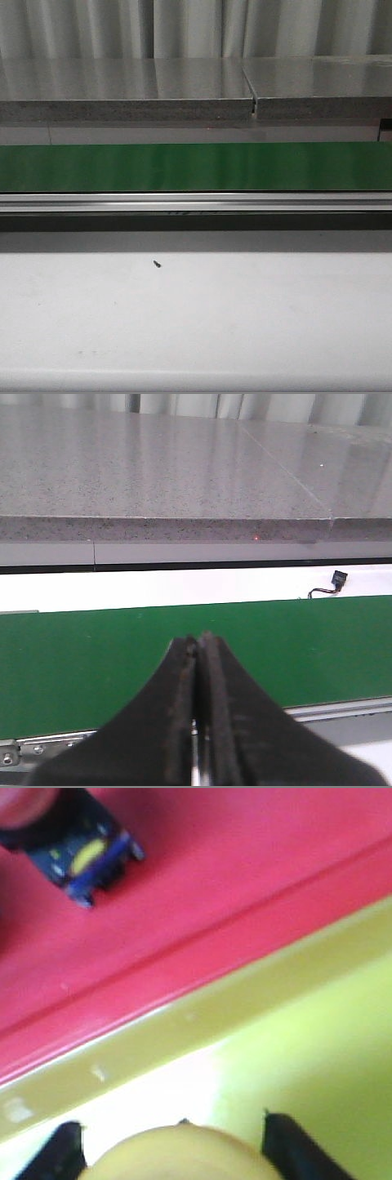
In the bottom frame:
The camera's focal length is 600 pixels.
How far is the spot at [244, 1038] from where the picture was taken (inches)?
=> 8.1
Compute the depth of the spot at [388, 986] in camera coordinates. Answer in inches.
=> 7.9
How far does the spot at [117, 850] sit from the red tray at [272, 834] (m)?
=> 0.056
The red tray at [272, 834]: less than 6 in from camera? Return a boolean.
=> false
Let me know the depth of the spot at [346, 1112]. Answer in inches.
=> 7.7
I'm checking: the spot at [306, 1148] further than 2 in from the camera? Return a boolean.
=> true
